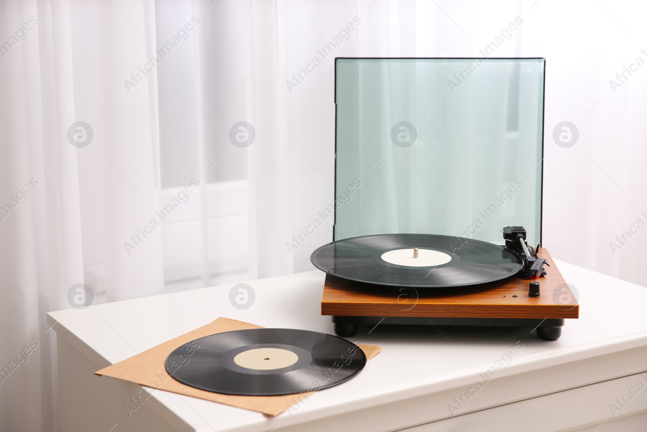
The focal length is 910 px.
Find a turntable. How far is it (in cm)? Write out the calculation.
Pixel: (440, 198)
Endpoints: (425, 60), (454, 324)
Size in pixels = sqrt((454 - 425)**2 + (324 - 60)**2) = 266 px
Physical size ~ 42.6 cm
Depth = focal length * physical size / size in pixels = 910 * 42.6 / 266 = 145.7 cm
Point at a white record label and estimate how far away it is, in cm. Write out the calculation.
Pixel: (416, 262)
Endpoints: (380, 256), (451, 258)
Size in pixels = sqrt((451 - 380)**2 + (258 - 256)**2) = 71 px
Physical size ~ 9.9 cm
Depth = focal length * physical size / size in pixels = 910 * 9.9 / 71 = 126.9 cm
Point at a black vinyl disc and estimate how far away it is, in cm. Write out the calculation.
Pixel: (436, 275)
Endpoints: (310, 257), (521, 263)
Size in pixels = sqrt((521 - 310)**2 + (263 - 257)**2) = 211 px
Physical size ~ 29.0 cm
Depth = focal length * physical size / size in pixels = 910 * 29.0 / 211 = 125.1 cm
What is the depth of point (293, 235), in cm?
159.5
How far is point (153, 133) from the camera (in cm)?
145.1
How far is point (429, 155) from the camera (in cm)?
148.6
